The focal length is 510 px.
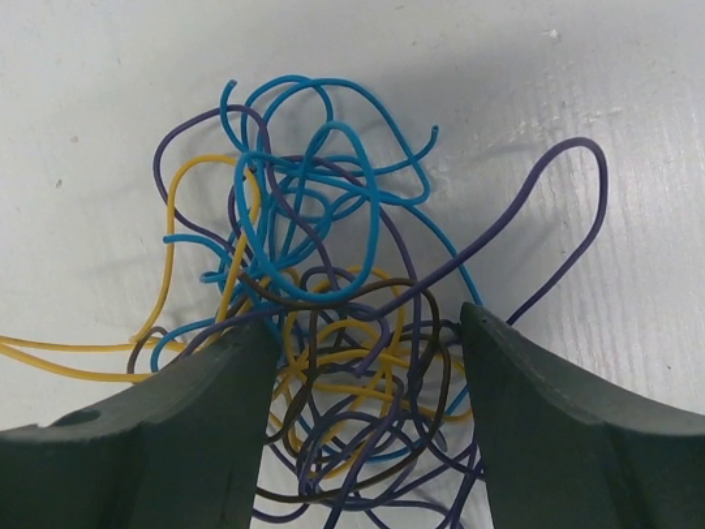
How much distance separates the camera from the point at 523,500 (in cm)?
9.1

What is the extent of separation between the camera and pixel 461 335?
147 millimetres

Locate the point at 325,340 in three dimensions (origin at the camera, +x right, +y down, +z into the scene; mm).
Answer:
(-8, 22, 149)

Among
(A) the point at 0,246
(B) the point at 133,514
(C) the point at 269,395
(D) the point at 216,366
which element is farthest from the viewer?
(A) the point at 0,246

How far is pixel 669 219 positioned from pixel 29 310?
0.699ft

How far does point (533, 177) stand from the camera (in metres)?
0.14

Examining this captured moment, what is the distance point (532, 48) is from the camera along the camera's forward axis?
0.14 metres

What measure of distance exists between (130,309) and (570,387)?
0.482ft

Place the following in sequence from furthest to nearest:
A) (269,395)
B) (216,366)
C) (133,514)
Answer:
(269,395) → (216,366) → (133,514)

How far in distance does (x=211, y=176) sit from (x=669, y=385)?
15.1 centimetres

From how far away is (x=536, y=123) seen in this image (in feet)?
0.46

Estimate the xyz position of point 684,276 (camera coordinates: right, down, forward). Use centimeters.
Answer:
(9.3, 0.3, 13.7)

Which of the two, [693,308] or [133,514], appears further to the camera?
[693,308]

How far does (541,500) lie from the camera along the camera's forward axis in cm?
8.1

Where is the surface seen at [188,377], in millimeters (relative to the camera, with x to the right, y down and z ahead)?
(-30, 21, 95)

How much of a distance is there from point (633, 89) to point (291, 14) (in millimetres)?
99

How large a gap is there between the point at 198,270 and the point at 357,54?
8.5 centimetres

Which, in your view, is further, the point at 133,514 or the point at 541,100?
the point at 541,100

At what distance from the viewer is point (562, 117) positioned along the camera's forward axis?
0.14 metres

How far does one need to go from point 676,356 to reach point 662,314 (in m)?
0.01

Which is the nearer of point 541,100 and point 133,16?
point 541,100

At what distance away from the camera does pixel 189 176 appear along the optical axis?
6.50 inches

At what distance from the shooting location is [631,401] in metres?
0.08
